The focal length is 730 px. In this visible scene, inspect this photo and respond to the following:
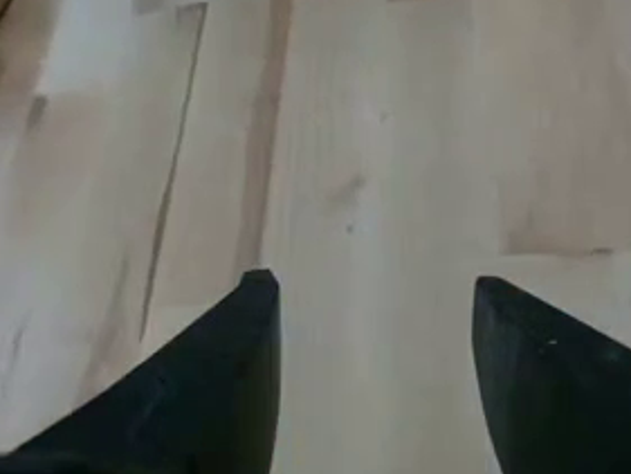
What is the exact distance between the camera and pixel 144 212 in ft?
1.005

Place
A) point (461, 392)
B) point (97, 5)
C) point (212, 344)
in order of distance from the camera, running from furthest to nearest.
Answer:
1. point (97, 5)
2. point (461, 392)
3. point (212, 344)

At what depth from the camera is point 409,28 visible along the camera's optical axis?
1.022 feet

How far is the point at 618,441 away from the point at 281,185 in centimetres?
23.4

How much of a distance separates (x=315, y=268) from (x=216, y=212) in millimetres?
51

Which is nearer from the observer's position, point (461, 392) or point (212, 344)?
point (212, 344)

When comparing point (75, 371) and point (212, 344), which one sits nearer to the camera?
point (212, 344)

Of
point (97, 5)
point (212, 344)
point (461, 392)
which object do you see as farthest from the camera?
point (97, 5)

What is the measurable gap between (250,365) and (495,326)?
0.109 feet

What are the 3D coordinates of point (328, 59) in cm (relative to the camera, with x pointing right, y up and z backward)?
(0.6, 7.8, -31.5)

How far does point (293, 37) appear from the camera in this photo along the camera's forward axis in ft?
1.073

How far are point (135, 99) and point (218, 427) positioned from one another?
0.288 meters

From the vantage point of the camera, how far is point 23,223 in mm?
321

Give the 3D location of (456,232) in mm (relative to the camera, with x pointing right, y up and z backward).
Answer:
(51, 2, -264)

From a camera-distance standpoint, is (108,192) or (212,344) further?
(108,192)

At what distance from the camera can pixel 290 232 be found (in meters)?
0.283

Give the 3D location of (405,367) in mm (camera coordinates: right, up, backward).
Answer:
(30, -43, -249)

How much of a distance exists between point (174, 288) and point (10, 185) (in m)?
0.106

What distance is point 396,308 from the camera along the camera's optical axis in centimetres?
25.8

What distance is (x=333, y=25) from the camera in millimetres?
323

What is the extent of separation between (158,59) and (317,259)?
5.42 inches

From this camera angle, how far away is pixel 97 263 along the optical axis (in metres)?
0.302

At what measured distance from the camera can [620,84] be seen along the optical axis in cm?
27.3
